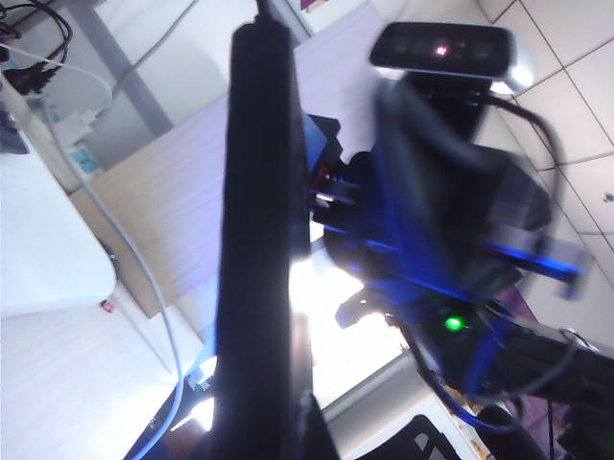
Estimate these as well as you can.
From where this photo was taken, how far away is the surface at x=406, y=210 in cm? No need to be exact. 15
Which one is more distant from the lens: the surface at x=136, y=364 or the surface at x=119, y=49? surface at x=119, y=49
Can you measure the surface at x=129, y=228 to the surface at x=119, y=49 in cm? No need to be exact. 32
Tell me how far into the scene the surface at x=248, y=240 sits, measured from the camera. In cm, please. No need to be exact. 8
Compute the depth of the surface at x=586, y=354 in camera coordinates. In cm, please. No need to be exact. 33
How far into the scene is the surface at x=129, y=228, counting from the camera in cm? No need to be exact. 58
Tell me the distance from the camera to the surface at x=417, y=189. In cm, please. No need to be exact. 15
